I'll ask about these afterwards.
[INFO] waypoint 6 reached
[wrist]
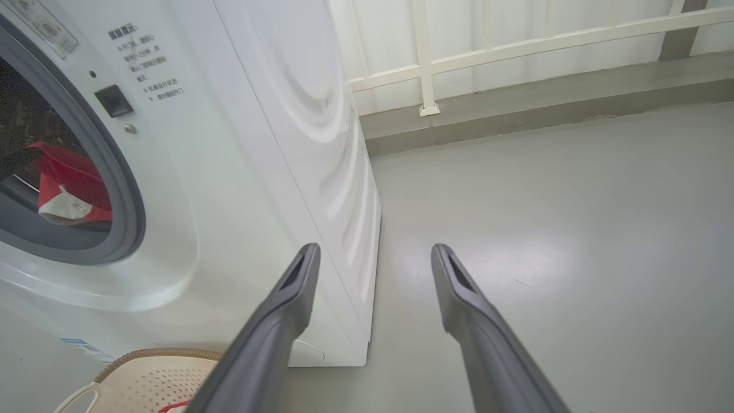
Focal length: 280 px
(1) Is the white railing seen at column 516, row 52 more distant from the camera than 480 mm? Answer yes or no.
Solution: Yes
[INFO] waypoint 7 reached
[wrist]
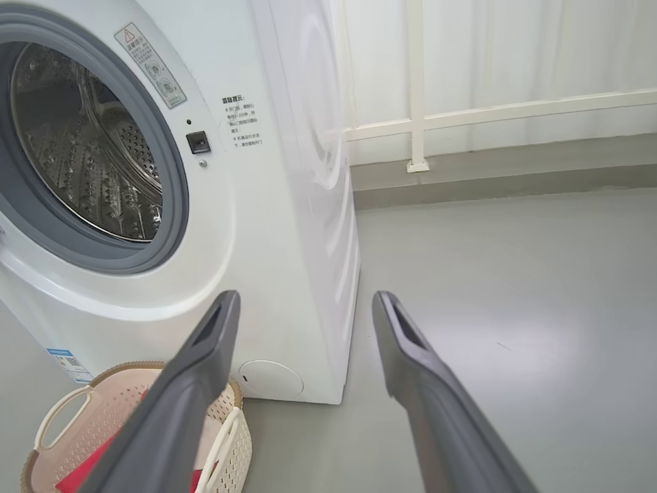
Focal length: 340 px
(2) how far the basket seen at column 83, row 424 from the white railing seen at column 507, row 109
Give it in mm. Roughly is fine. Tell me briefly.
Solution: About 1441 mm apart.
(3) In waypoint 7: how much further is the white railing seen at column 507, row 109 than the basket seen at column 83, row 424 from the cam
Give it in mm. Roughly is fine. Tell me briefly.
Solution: Just about 711 mm.
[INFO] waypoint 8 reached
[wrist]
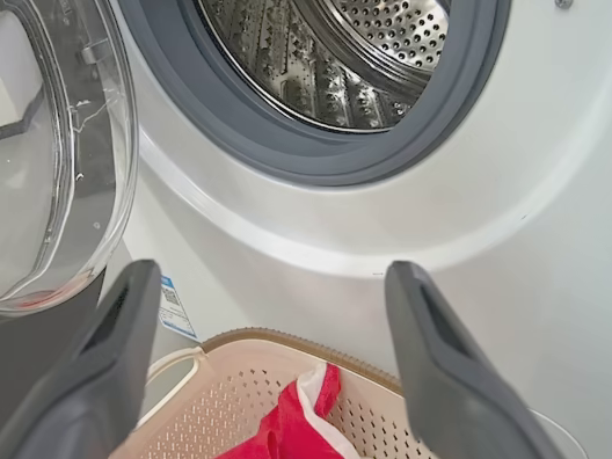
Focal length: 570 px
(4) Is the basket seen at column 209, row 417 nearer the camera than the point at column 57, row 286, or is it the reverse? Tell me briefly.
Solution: The point at column 57, row 286 is nearer the lens.
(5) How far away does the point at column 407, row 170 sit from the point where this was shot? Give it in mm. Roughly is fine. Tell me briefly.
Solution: Approximately 446 mm.
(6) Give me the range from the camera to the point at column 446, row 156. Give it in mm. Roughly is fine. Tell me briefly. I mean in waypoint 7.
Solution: 1377 mm.
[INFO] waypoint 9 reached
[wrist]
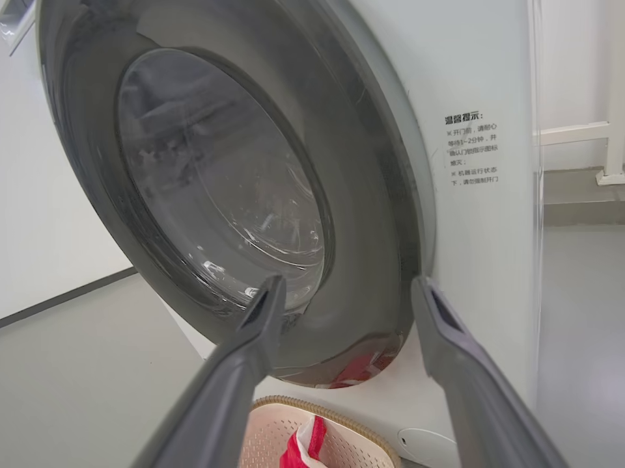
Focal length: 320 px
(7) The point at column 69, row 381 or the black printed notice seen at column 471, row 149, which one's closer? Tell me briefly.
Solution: The black printed notice seen at column 471, row 149, it seems.
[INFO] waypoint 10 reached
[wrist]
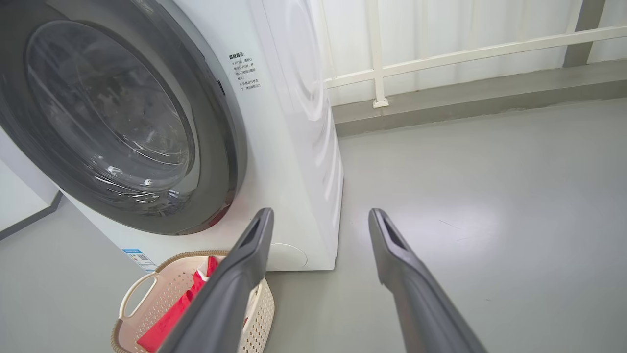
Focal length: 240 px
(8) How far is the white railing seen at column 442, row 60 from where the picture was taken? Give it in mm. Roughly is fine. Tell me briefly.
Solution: Roughly 1112 mm.
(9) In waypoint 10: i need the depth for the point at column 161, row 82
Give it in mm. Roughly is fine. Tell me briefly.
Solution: It's roughly 330 mm from the lens.
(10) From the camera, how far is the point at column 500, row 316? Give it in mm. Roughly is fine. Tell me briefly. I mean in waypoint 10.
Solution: 460 mm, roughly.
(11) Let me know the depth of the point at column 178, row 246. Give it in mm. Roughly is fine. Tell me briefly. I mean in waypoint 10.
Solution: Close to 633 mm.
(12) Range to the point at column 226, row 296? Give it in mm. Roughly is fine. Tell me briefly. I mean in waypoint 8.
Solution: 657 mm, roughly.
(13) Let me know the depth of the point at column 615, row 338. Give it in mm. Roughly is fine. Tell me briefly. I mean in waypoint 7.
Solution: Close to 648 mm.
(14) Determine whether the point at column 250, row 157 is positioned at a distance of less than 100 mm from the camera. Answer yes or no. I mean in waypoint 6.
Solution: No
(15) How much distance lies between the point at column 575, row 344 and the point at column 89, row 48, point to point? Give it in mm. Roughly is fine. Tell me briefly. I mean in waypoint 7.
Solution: The distance is about 866 mm.
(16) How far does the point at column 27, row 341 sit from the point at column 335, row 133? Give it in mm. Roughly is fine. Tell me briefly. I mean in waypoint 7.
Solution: approx 1073 mm
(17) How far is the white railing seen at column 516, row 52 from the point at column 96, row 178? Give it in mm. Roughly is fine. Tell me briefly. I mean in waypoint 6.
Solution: 1215 mm
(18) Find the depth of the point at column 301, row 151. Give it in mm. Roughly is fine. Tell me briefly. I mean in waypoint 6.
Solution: It's roughly 325 mm from the lens.
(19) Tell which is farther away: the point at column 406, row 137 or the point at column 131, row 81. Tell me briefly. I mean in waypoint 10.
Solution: The point at column 406, row 137, by depth.
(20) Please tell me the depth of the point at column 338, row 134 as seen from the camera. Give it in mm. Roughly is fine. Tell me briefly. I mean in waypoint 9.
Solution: Roughly 204 mm from the viewpoint.
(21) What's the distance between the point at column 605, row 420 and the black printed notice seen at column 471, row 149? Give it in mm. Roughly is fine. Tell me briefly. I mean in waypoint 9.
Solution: Just about 550 mm.
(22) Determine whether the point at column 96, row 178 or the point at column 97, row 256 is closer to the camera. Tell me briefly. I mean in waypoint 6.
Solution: Pretty sure it's the point at column 96, row 178.
